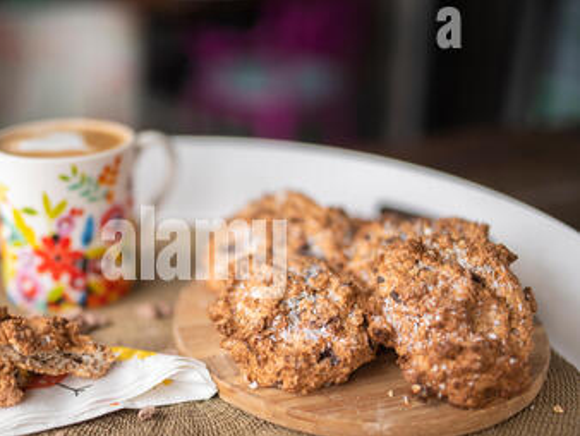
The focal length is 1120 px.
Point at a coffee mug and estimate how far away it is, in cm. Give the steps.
Position in the image: (64, 206)
Edges: (38, 311), (86, 119)
Span in pixels = sqrt((86 - 38)^2 + (311 - 119)^2) = 198 px
Physical span ≈ 10.6 cm
Depth = focal length * physical span / span in pixels = 1120 * 10.6 / 198 = 60.0 cm
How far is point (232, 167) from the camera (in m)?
0.739
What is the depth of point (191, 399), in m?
0.529
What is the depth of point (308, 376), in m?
0.507
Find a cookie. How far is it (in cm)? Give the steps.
Position in the image: (453, 313)
Edges: (416, 237), (496, 399)
Span in pixels = sqrt((496 - 416)^2 + (399 - 237)^2) = 181 px
Physical span ≈ 8.1 cm
Depth = focal length * physical span / span in pixels = 1120 * 8.1 / 181 = 50.1 cm
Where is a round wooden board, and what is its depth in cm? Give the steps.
Position in the image: (349, 399)
Edges: (181, 351), (520, 409)
Span in pixels = sqrt((520 - 181)^2 + (409 - 351)^2) = 344 px
Physical span ≈ 15.5 cm
Depth = focal length * physical span / span in pixels = 1120 * 15.5 / 344 = 50.5 cm
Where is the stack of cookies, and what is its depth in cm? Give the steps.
Position in the image: (373, 302)
Edges: (211, 278), (531, 327)
Span in pixels = sqrt((531 - 211)^2 + (327 - 278)^2) = 324 px
Physical span ≈ 14.8 cm
Depth = focal length * physical span / span in pixels = 1120 * 14.8 / 324 = 51.2 cm
